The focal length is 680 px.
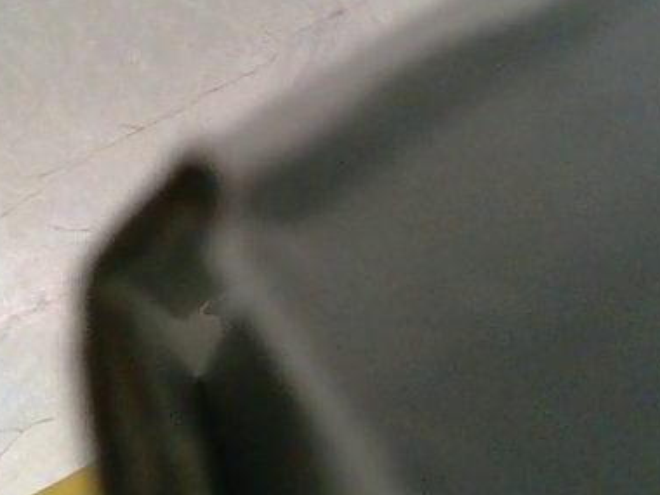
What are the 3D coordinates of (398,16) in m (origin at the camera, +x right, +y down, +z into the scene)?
(0.029, -0.099, 0.292)

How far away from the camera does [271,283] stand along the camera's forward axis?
0.178m

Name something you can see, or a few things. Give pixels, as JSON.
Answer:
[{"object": "blurred cardboard panel", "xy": [534, 292]}]

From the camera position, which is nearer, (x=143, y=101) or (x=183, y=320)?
(x=183, y=320)

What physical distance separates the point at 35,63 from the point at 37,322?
3.59 inches

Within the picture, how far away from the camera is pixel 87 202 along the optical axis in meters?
0.229

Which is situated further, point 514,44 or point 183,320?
point 514,44

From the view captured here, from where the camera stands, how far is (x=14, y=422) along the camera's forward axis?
0.242m

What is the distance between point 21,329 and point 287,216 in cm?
11.1

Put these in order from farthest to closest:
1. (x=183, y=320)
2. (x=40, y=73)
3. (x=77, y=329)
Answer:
(x=77, y=329), (x=40, y=73), (x=183, y=320)

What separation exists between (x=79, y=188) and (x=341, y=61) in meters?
0.120

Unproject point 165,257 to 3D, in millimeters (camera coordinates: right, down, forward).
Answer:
(-44, 3, 179)

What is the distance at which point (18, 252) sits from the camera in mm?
220

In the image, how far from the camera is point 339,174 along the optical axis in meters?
0.198

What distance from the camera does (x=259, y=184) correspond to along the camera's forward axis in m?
0.191

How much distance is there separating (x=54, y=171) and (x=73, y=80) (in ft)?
0.101

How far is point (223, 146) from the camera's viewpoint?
0.258 meters

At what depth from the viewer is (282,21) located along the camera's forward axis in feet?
0.833
